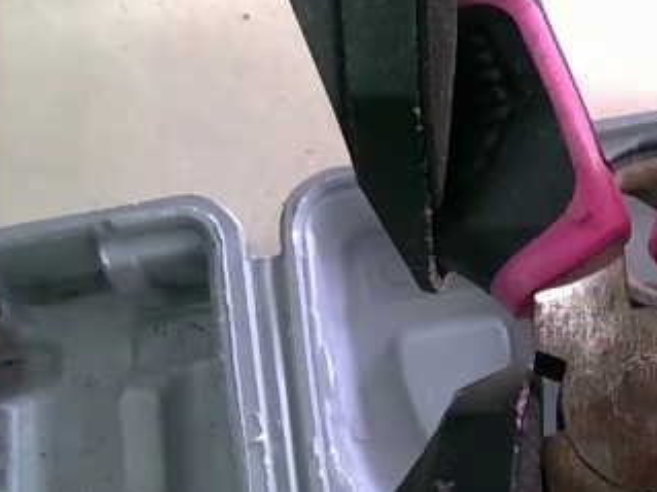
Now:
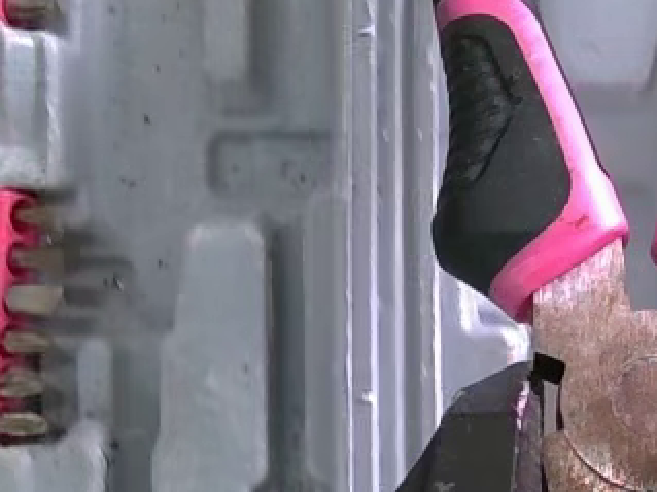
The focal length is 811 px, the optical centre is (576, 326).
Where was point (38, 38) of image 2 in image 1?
out of view
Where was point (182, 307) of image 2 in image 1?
out of view
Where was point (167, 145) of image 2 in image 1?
out of view
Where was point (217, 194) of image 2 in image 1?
out of view
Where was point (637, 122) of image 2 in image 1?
hidden
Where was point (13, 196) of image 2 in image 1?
out of view
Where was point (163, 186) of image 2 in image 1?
out of view
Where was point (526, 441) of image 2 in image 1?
on the gripper
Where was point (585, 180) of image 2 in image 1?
moved
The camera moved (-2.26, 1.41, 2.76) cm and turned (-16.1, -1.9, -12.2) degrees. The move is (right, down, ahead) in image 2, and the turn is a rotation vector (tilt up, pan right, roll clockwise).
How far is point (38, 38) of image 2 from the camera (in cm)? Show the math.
Same point in image 1: out of view, so can't triangulate
Depth by eye ≈ 14.9 cm
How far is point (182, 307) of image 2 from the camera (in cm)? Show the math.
Same point in image 1: out of view, so can't triangulate
Depth by eye ≈ 14.6 cm
